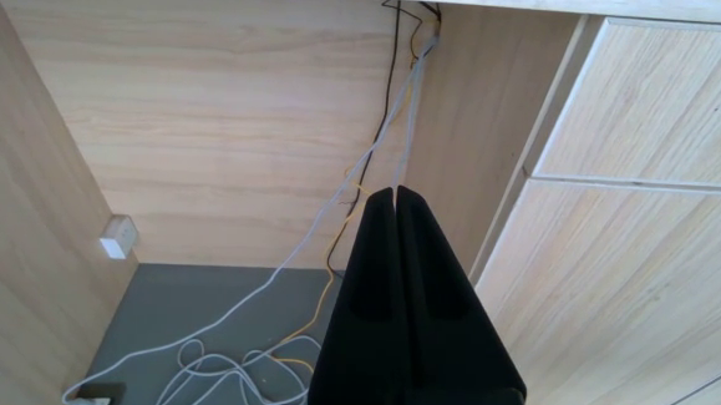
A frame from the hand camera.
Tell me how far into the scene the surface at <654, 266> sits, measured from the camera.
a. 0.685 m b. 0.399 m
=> b
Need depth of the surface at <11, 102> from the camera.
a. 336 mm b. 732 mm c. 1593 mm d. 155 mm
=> b
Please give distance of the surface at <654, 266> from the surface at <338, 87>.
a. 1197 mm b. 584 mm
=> b
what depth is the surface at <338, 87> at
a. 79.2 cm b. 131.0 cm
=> a
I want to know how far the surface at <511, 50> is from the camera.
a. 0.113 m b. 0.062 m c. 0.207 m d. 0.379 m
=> d
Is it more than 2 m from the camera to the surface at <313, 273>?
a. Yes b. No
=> b
